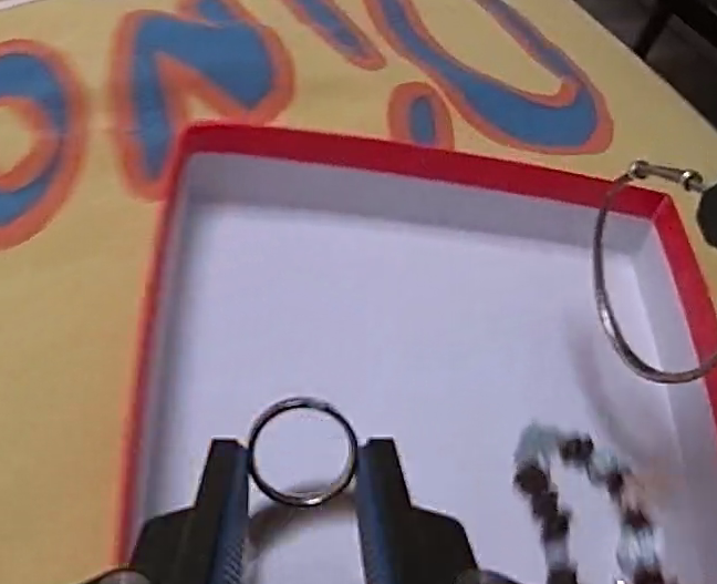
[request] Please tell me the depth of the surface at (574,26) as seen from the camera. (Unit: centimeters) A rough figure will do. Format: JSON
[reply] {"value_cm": 44}
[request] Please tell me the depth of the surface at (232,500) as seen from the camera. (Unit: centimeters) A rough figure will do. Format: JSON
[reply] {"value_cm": 10}
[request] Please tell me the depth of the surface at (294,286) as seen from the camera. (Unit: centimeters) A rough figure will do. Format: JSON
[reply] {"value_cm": 25}
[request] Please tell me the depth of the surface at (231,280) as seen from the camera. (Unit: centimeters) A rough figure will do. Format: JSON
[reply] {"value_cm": 24}
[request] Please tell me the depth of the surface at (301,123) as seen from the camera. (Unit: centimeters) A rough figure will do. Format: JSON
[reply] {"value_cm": 29}
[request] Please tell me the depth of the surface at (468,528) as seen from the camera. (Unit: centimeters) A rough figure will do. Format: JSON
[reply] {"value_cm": 21}
